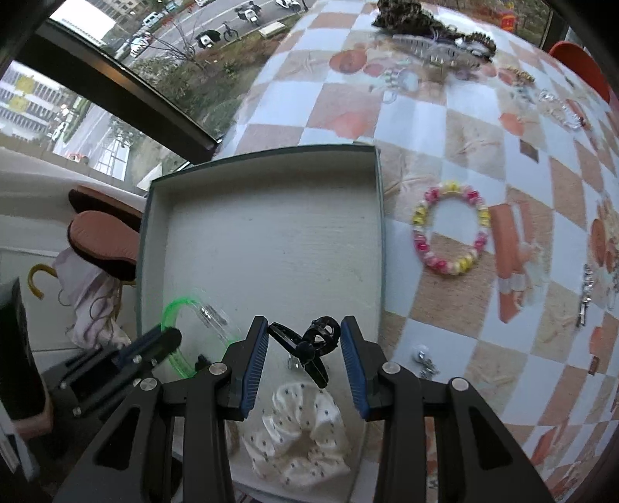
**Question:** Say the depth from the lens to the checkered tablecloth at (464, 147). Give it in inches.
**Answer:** Roughly 6.1 inches.

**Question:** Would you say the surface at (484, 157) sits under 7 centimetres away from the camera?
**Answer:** nope

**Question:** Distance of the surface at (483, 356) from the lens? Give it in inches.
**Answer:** About 5.3 inches.

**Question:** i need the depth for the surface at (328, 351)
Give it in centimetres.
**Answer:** Approximately 11.4 centimetres.

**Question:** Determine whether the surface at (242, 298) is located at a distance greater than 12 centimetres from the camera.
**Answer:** yep

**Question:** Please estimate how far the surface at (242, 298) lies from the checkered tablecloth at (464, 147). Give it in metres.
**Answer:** The distance is about 0.233 metres.

